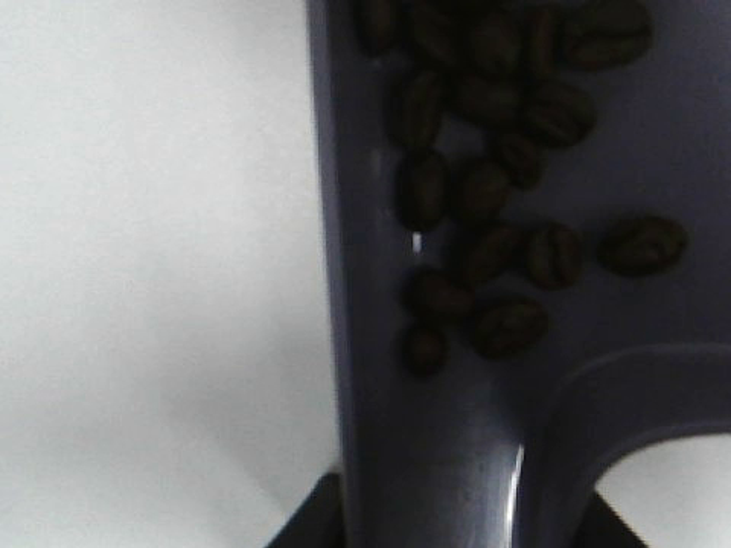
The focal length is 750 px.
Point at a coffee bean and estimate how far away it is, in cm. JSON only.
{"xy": [649, 244], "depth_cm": 12.0}
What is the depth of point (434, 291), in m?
0.121
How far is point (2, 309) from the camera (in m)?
0.133
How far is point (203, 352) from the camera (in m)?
0.138
